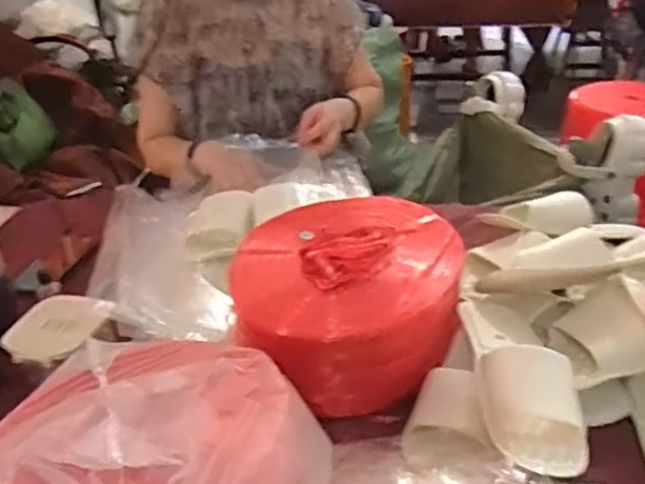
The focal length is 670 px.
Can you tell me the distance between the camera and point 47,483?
0.423 m

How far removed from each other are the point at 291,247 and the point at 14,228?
1.939 ft

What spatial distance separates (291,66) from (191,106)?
194 mm

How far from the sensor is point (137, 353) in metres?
0.682

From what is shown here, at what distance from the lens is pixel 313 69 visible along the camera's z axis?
119.9cm

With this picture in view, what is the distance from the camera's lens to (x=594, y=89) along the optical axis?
4.425 feet

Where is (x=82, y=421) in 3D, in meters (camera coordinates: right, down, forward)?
(-0.172, 0.129, 0.482)

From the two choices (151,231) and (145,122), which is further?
(145,122)

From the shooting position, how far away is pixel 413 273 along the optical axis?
2.400 feet

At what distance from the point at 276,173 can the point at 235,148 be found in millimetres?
76

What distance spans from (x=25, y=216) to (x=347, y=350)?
70.0 centimetres

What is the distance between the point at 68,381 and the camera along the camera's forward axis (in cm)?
64.4

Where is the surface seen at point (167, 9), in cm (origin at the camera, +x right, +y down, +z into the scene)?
(-26.7, -40.0, 115.5)

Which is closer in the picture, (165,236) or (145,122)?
(165,236)

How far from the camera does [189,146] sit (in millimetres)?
1164

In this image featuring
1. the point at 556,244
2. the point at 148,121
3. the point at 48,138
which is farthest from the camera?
the point at 48,138

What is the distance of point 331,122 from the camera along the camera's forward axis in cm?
111.3

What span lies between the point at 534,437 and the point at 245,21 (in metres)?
0.847

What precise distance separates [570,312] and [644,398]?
11.7 cm

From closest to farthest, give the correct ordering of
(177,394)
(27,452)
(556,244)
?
1. (27,452)
2. (177,394)
3. (556,244)

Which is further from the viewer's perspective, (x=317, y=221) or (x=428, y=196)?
(x=428, y=196)

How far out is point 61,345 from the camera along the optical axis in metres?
0.806

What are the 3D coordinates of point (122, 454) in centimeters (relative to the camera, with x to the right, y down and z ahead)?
(-13.5, 14.3, 45.3)
